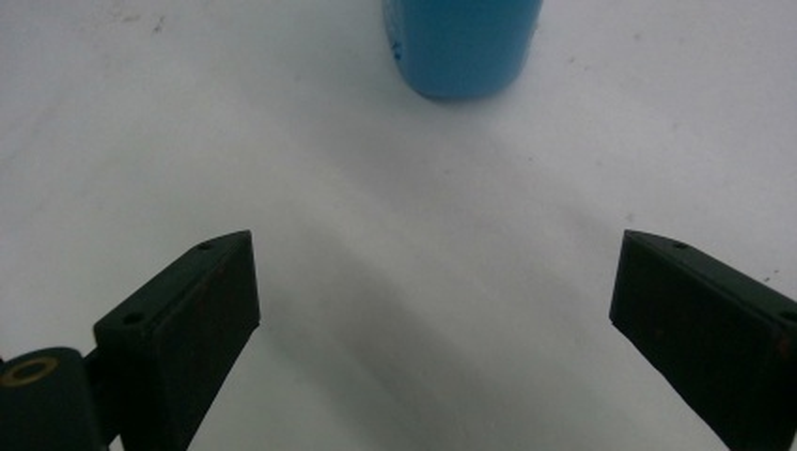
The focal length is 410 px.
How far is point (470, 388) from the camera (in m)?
0.120
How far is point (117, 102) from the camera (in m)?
0.154
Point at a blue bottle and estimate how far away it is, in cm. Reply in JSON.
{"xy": [461, 40], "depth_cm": 10.6}
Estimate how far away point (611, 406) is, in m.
0.116
